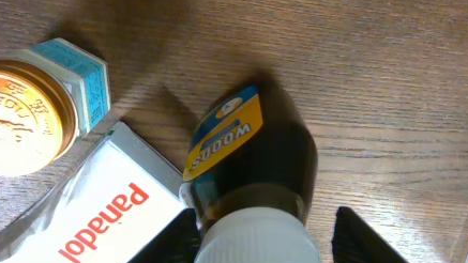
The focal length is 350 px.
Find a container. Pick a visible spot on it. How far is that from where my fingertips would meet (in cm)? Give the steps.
Where the fingertips would meet: at (266, 226), depth ≈ 9.5 cm
Container: at (27, 103), depth ≈ 11.1 cm
Ahead = object depth - fingertip depth = 11.1 - 9.5 = 1.6 cm
Right of the fingertips ≈ -7.7 cm
Down from the fingertips ≈ -3.4 cm
Distance = sqrt(ahead^2 + right^2 + down^2) = sqrt(1.6^2 + (-7.7)^2 + (-3.4)^2) = 8.6 cm
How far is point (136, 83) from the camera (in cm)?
16.6
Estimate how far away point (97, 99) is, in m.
0.15
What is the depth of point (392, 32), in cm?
16.8
